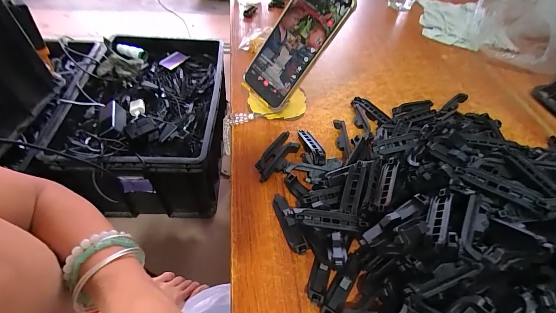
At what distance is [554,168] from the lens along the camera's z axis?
30.7 centimetres

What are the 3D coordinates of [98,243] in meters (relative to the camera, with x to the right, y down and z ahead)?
(-0.152, 0.073, 0.242)

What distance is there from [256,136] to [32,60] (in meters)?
0.755

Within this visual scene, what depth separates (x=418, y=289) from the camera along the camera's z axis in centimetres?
23.1

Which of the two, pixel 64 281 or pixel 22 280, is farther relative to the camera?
pixel 64 281

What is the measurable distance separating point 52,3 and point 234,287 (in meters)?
2.402

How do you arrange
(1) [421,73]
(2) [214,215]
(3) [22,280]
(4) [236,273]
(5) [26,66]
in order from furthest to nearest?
1. (2) [214,215]
2. (5) [26,66]
3. (1) [421,73]
4. (4) [236,273]
5. (3) [22,280]

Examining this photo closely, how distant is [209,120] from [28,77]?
46.2 cm

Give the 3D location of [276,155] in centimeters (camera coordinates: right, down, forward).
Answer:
(-0.3, -0.2, 37.1)

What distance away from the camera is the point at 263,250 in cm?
30.2

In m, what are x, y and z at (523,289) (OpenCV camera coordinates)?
(0.181, 0.098, 0.211)

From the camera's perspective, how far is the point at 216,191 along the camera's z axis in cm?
100.6

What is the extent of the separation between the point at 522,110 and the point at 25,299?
2.268 feet

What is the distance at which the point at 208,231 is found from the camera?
92.1 cm

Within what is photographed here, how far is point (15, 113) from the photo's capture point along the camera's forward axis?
0.682m

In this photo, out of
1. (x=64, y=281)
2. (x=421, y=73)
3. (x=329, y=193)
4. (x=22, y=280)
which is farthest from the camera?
(x=421, y=73)

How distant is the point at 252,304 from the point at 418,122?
1.110ft

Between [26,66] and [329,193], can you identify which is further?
[26,66]

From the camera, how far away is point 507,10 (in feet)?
2.325

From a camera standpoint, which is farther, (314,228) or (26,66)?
(26,66)

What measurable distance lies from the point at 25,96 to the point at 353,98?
792mm

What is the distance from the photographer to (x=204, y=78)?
100.6cm

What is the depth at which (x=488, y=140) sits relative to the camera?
354 mm
